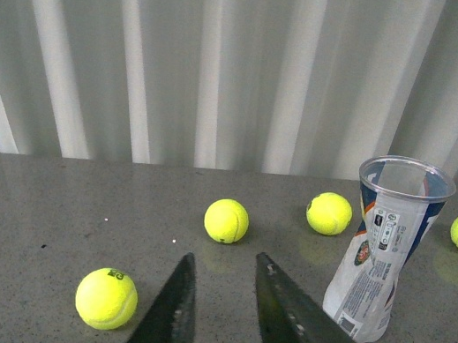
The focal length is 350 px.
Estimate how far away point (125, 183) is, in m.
0.677
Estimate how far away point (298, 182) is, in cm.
72.5
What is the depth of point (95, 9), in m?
0.616
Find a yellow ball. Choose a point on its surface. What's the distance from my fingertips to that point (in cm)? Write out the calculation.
Where the fingertips would meet: pixel (219, 268), depth: about 10.2 cm
Yellow ball: pixel (107, 294), depth: about 36.5 cm
Ahead = object depth - fingertip depth = 36.5 - 10.2 = 26.3 cm
Right of the fingertips: about -9.3 cm
Down from the fingertips: about 8.4 cm
Distance = sqrt(ahead^2 + right^2 + down^2) = sqrt(26.3^2 + (-9.3)^2 + 8.4^2) = 29.1 cm
